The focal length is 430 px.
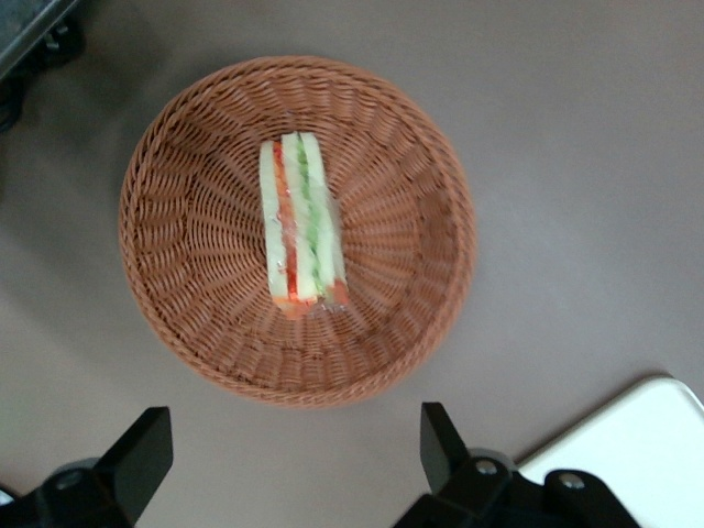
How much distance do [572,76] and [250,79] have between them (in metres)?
0.268

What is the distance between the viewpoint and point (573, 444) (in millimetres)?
450

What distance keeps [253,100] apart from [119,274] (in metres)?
0.219

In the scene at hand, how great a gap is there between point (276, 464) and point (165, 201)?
0.303m

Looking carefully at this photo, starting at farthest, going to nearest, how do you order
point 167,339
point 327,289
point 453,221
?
point 167,339
point 453,221
point 327,289

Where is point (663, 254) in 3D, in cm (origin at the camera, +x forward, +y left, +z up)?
(39.7, -29.0, 1.4)

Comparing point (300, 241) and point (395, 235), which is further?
point (395, 235)

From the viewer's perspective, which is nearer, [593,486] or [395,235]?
[593,486]

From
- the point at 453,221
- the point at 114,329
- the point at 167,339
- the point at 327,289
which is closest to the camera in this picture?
the point at 327,289

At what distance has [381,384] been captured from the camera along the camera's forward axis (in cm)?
37.7

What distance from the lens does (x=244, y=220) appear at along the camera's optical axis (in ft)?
1.262

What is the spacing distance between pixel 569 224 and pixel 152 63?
39.9 cm

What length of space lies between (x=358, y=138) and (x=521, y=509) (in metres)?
0.320

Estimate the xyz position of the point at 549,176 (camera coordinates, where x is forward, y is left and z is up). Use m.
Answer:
(0.382, -0.175, 0.084)

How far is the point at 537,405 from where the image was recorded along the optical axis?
442 millimetres

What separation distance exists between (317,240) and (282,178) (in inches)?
2.52

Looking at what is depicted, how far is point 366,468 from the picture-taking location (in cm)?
46.7

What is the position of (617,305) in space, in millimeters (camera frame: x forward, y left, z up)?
(411, -255, -35)

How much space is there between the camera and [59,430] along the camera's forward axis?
0.465 m

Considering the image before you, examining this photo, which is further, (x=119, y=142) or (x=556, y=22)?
(x=119, y=142)

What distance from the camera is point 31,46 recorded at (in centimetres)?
30.6

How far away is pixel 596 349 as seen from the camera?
0.424m

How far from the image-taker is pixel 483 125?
37.2cm
